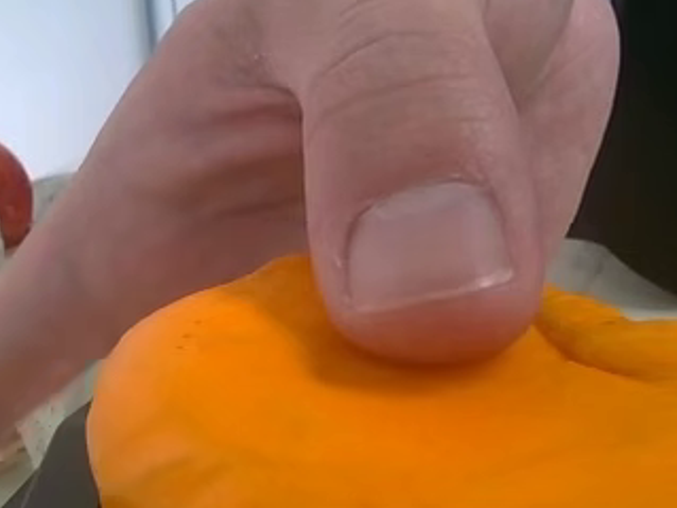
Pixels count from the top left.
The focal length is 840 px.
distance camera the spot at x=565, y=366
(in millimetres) 71 millimetres
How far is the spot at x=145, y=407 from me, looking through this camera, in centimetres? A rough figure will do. 6 centimetres
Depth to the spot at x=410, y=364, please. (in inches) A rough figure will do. 3 inches
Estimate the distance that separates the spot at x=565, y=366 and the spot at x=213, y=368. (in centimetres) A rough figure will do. 3 centimetres
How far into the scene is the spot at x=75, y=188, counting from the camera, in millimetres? 143 millimetres
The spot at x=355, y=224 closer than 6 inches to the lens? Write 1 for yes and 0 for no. 1
